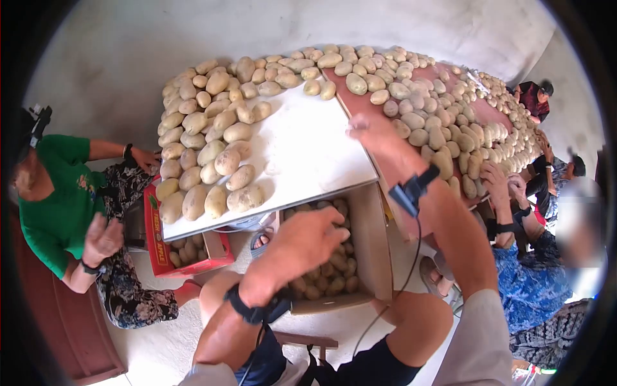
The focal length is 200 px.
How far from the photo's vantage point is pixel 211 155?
0.447 metres

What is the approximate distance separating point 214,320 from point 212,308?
0.052 metres

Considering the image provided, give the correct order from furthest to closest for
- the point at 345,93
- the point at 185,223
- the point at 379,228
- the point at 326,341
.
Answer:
the point at 326,341 > the point at 345,93 > the point at 379,228 > the point at 185,223

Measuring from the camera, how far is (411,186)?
0.292 metres

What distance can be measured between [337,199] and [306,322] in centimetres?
53.3

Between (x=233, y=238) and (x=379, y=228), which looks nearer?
(x=379, y=228)

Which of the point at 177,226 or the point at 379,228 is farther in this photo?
the point at 379,228

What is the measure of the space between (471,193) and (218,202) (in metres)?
0.702

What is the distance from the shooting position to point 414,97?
503mm

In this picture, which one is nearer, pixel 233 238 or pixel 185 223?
pixel 185 223

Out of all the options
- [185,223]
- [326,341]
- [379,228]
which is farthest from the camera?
[326,341]

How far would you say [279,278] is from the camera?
0.723 feet

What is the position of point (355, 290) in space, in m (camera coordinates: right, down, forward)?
(0.178, 0.362, 0.676)

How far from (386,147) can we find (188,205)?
0.433 metres

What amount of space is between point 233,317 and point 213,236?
50.0 cm

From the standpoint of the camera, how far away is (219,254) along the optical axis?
65.4cm

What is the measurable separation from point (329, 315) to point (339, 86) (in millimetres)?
885

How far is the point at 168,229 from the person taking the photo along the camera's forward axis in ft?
1.350

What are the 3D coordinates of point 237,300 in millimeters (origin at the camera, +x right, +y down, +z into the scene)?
(-93, 137, 218)

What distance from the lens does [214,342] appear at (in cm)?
20.0

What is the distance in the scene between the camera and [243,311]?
214 millimetres

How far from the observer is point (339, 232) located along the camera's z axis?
0.982ft

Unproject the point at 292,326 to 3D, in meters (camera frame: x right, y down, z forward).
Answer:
(-0.068, 0.537, 0.679)
